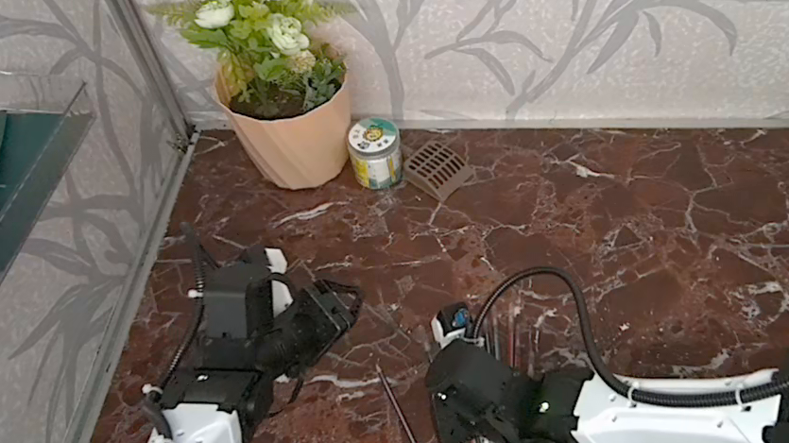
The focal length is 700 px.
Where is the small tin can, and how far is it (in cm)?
(374, 143), 109.4 cm
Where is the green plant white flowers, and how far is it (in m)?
(267, 63), 1.001 m
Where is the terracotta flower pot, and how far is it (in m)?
(299, 152), 1.047 m
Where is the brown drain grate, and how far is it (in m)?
(434, 166), 1.147 m
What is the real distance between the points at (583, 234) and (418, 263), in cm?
26.1
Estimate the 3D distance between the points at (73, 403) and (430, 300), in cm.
51.0
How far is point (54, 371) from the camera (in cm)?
92.3
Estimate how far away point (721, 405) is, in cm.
51.4
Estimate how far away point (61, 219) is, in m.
0.941
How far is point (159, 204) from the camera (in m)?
1.187
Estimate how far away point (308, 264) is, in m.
1.051
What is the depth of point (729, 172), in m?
1.169
